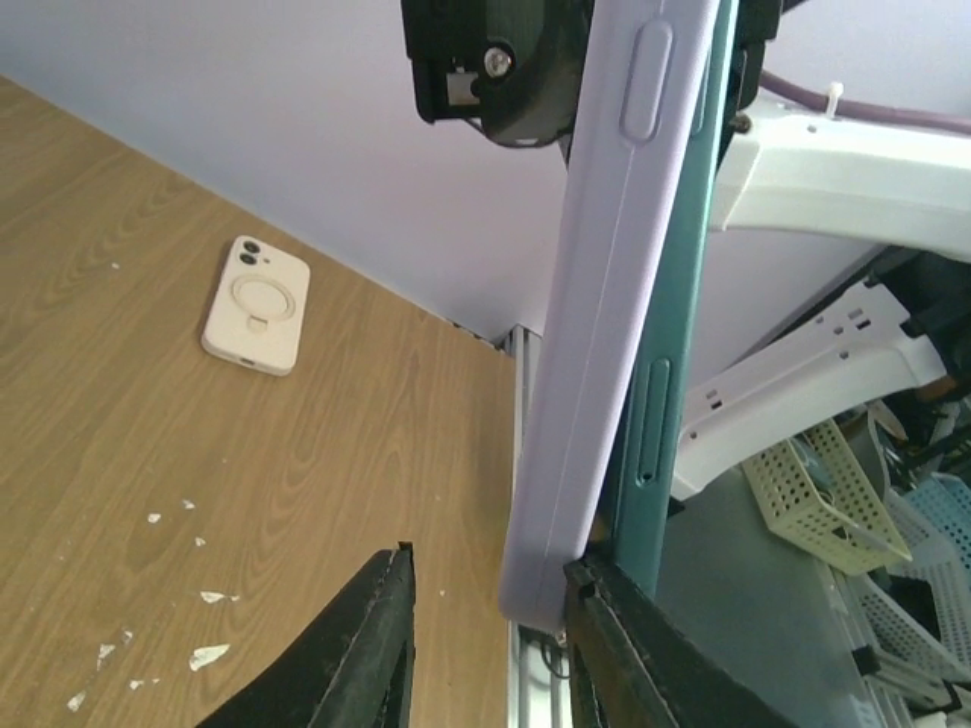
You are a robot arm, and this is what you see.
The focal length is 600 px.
the cased phone width, estimated (meters) = 0.074
distance camera to the cased phone (meters) = 0.506
